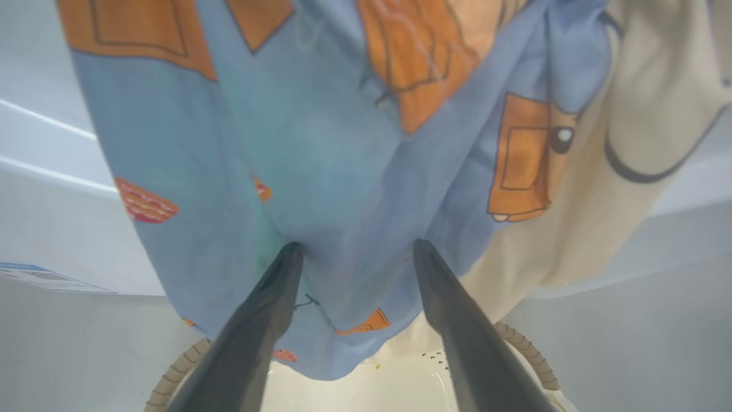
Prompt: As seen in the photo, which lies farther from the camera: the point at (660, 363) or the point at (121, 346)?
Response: The point at (660, 363).

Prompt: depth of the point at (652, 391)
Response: 313 mm.

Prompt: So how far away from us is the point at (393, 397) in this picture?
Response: 290 mm.

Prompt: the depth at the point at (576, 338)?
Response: 336 mm.

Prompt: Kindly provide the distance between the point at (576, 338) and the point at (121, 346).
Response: 516 mm.

